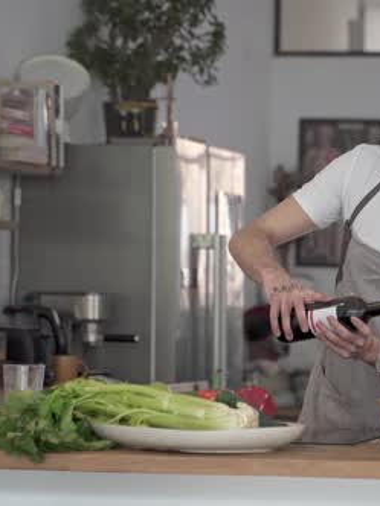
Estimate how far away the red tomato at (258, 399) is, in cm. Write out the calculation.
Edge pixels: (237, 390), (274, 415)
Actual size ≈ 9.5 cm
Apparent size = sqrt((274 - 237)^2 + (415 - 390)^2) = 45 px
Focal length ≈ 1570 px
Distance = focal length * actual size / apparent size = 1570 * 9.5 / 45 = 331.4 cm
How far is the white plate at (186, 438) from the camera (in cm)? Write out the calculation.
Edge pixels: (101, 437), (299, 437)
Actual size ≈ 34.2 cm
Apparent size = 299 - 101 = 198 px
Distance = focal length * actual size / apparent size = 1570 * 34.2 / 198 = 271.2 cm
